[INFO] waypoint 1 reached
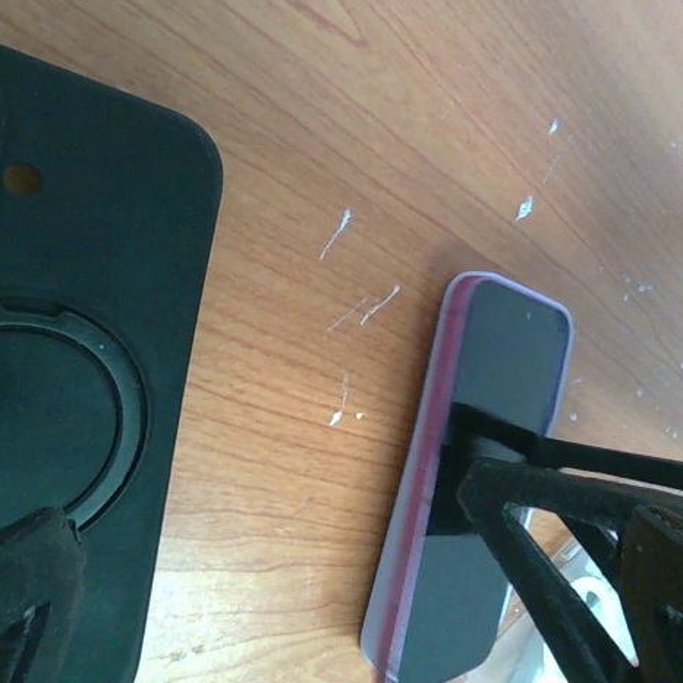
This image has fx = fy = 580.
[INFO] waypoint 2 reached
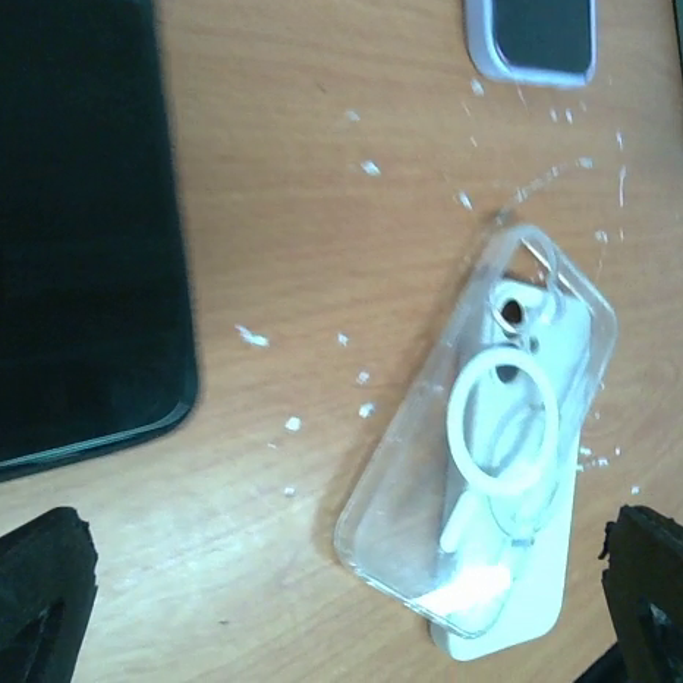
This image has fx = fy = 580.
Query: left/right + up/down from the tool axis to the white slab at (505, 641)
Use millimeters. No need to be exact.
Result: Before approaching the white slab at (505, 641), the arm must first move 65 mm to the right and 143 mm down.
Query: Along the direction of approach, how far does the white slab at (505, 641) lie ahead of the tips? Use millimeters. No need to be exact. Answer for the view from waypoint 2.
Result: Measured along the approach axis, the fingertips are short of the white slab at (505, 641) by 90 mm.
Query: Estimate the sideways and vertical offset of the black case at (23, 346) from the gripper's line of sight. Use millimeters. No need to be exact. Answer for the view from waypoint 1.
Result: The gripper is lined up with the black case at (23, 346) once it moves 68 mm to the left and 19 mm up.
